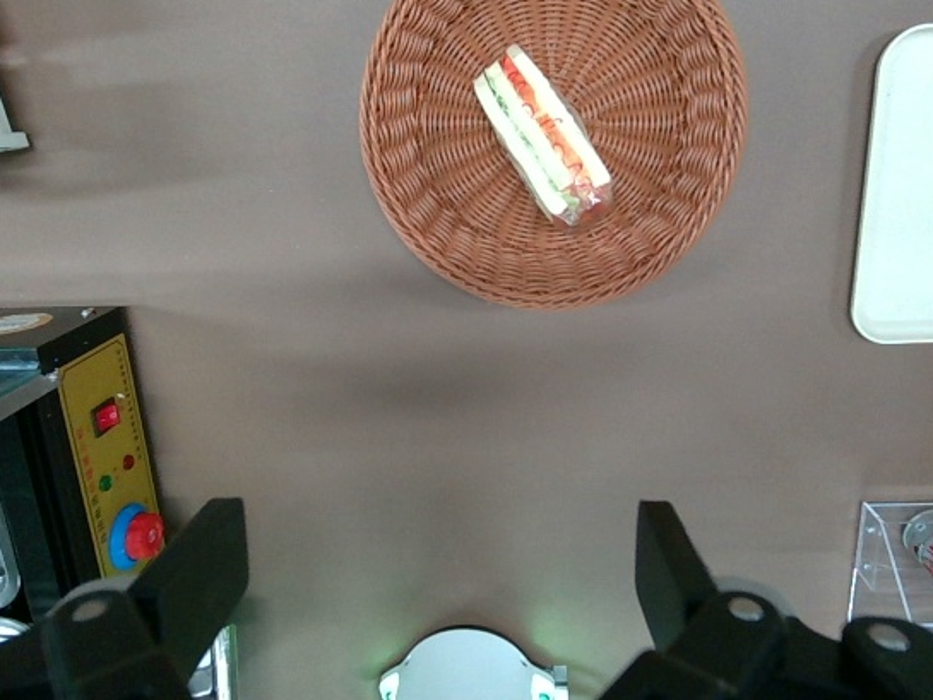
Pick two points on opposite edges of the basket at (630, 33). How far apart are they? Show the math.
Real size ≈ 28.8 cm
Opposite edges: (362, 108), (745, 108)
Size in the image = 745 − 362 = 383 px
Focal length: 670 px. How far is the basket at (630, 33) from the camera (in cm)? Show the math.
Depth = focal length × real size ÷ size in the image = 670 × 28.8 ÷ 383 = 50.4 cm
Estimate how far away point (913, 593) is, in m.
0.67
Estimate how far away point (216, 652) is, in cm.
68.8
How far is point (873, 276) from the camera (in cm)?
57.8
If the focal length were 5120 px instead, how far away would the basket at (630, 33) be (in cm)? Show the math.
Depth = focal length × real size ÷ size in the image = 5120 × 28.8 ÷ 383 = 385.0 cm
